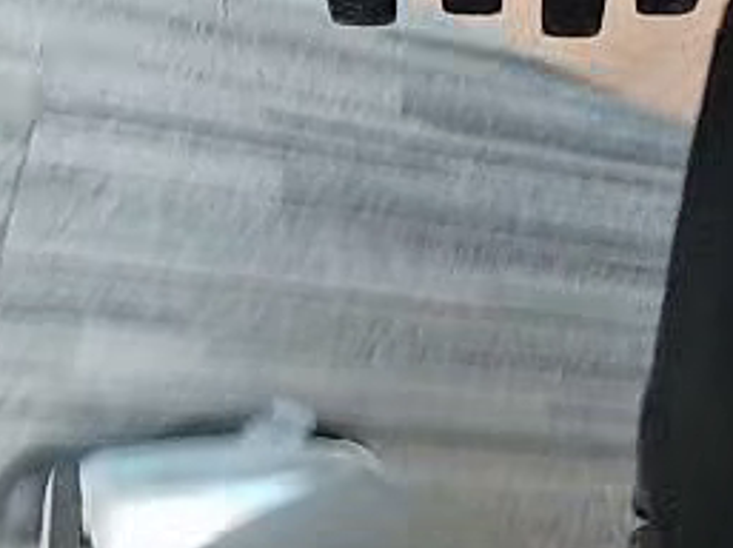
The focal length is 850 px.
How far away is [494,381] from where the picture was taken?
0.609 metres

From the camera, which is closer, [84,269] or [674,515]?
[674,515]

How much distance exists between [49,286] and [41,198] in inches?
2.23

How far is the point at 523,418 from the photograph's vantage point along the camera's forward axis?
0.608m

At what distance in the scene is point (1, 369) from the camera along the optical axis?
0.581 meters

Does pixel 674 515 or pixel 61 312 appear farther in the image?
pixel 61 312

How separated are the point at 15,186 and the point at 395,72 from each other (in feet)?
0.834

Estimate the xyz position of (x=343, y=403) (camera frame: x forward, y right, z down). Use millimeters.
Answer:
(597, -12, 84)

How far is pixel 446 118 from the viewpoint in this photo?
2.041 ft

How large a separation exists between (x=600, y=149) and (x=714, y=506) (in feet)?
1.989

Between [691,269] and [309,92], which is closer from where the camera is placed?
[691,269]

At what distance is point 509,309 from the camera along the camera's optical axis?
0.614 m

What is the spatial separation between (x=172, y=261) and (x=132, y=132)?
0.090 metres

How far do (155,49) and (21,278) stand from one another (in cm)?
16.8

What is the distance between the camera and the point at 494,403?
0.607 meters

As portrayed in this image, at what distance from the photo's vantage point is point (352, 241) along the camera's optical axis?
0.608m

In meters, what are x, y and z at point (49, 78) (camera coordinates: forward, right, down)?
(0.599, -0.202, -0.130)

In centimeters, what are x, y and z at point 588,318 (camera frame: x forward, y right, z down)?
(62.0, 16.3, 3.3)

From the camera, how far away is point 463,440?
0.603 metres

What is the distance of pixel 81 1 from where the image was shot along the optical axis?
1.983 feet

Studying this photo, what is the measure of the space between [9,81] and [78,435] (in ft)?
0.749
